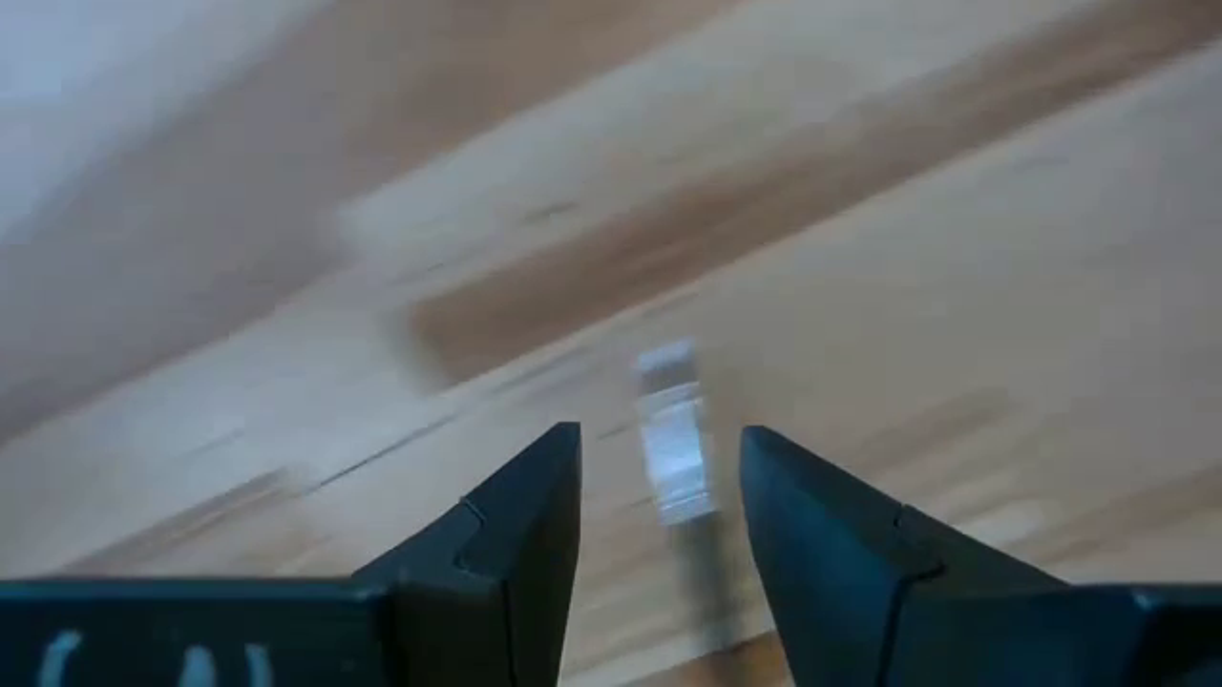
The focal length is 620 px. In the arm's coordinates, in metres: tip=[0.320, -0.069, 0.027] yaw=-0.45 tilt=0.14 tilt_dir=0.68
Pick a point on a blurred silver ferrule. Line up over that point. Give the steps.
Blurred silver ferrule: at (669, 449)
Going straight down, the gripper lands at: (656, 412)
Offset right in the picture: about 0.003 m
Offset up in the picture: about -0.009 m
Picture right, in the arm's axes = (cos(yaw), sin(yaw)) = (cos(-0.45), sin(-0.45)) = (0.900, -0.435)
Picture up, in the arm's axes = (-sin(yaw), cos(yaw)) = (0.435, 0.900)
Move = offset right * picture right + offset up * picture up = 0.003 * (0.900, -0.435) + (-0.009) * (0.435, 0.900) = (-0.001, -0.009) m
Goal = tip + move = (0.320, -0.069) + (-0.001, -0.009) = (0.319, -0.078) m
Length of the move = sqrt((-0.001)^2 + (-0.009)^2) = 0.009 m
Lined up to begin with (within 0.02 m)? 0.009 < 0.02, so yes
